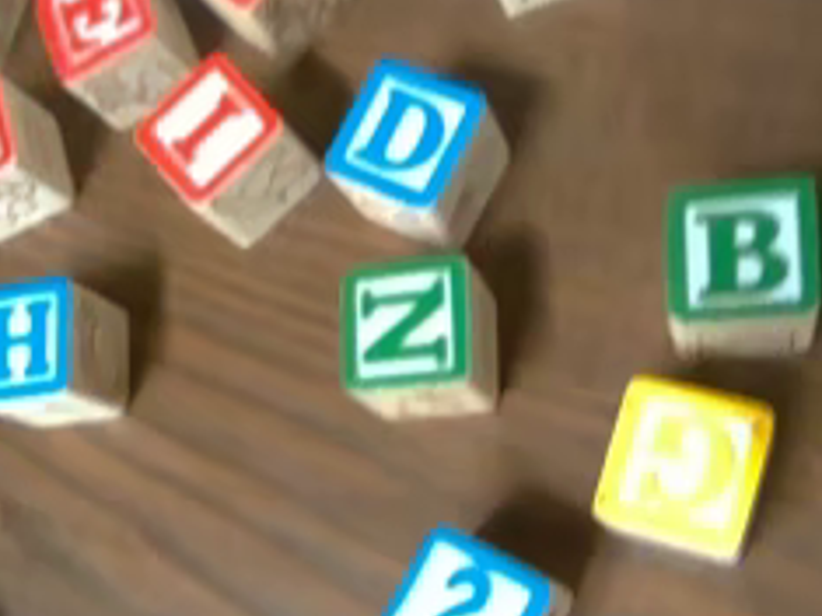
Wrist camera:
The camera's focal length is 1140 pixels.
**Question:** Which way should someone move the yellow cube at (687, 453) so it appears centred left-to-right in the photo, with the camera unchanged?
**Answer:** left

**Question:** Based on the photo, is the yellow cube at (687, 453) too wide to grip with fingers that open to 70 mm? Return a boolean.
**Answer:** false

